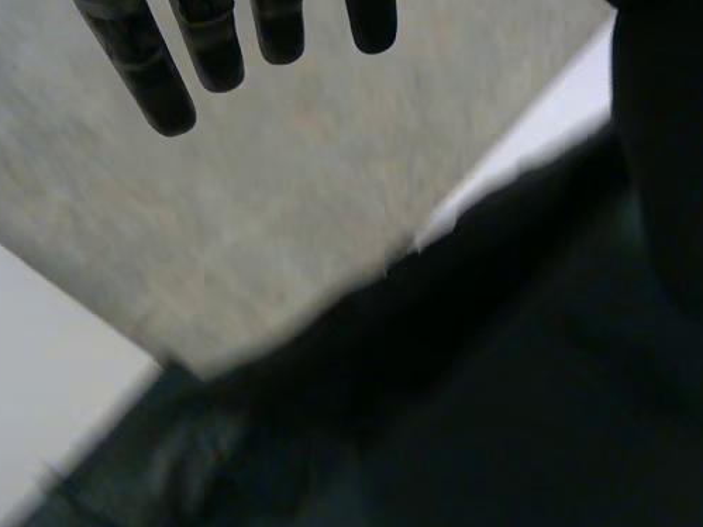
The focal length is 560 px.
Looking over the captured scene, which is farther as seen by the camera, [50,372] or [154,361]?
[154,361]

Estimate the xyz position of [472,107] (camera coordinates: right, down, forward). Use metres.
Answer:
(0.121, -0.155, 0.542)

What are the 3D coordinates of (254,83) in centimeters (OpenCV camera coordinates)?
(-8.6, -16.1, 49.6)

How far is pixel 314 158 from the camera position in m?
0.521

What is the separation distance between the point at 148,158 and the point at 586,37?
44.8 centimetres

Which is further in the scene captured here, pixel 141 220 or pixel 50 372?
pixel 141 220

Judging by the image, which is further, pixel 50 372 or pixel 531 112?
pixel 531 112

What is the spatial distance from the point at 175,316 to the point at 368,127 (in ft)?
0.829

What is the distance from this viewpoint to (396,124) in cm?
53.0

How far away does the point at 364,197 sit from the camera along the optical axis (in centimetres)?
53.8

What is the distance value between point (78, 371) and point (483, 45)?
461mm

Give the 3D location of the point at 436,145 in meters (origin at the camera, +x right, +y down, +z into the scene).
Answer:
(0.084, -0.117, 0.542)

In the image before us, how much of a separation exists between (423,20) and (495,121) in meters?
0.122

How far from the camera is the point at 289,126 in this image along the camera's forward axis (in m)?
0.510

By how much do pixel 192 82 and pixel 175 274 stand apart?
0.172 metres

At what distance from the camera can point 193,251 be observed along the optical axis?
0.516 meters

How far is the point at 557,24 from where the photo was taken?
1.779 feet

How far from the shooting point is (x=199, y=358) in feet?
1.761

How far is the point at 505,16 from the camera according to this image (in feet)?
1.738

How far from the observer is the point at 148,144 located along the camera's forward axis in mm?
490

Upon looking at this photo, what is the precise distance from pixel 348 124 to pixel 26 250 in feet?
0.991
